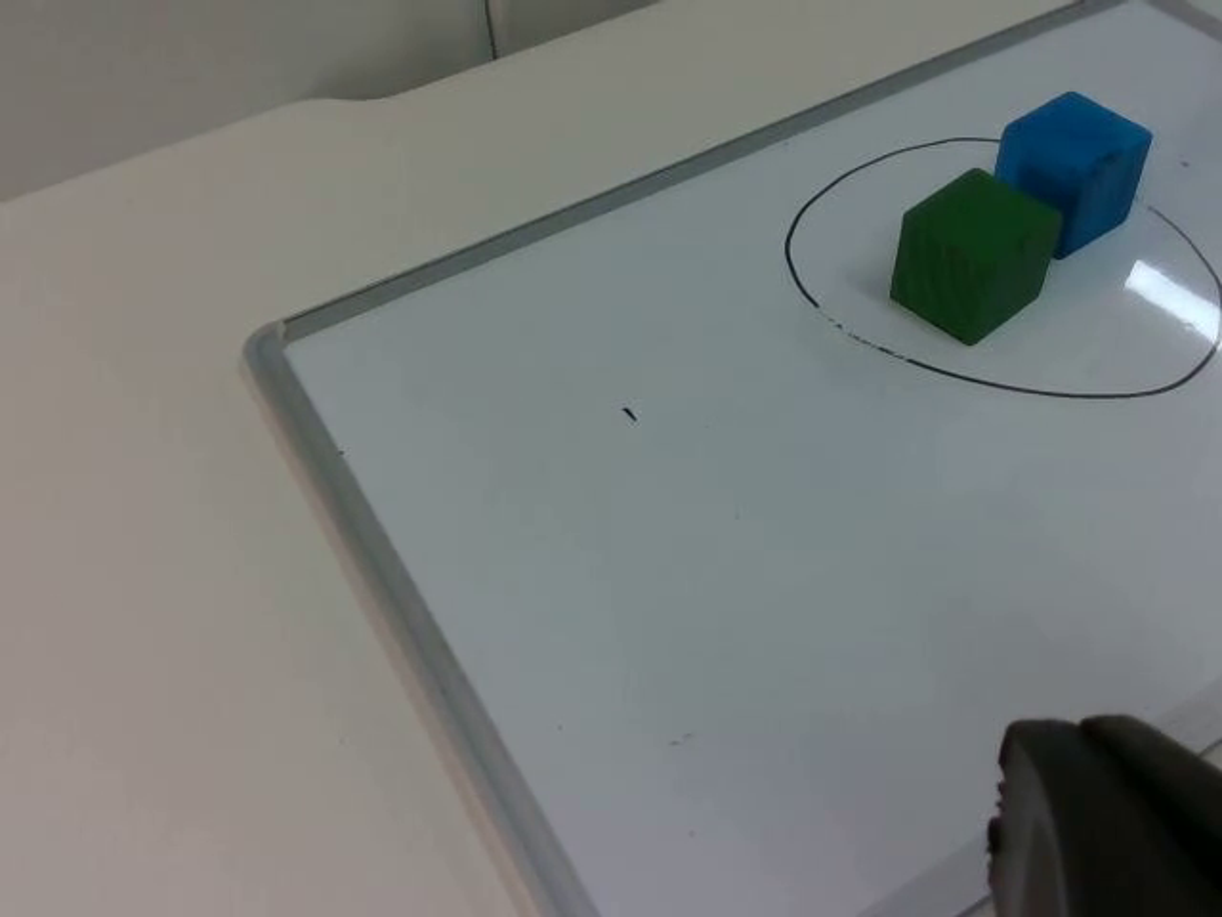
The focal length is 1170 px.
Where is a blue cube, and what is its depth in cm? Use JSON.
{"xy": [1072, 153], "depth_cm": 54.6}
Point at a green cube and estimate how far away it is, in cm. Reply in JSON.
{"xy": [978, 243], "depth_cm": 51.0}
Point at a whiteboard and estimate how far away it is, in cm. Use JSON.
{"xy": [736, 549], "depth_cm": 47.5}
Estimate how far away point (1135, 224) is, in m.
0.591
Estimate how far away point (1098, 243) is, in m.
0.583
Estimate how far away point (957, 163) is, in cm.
63.5
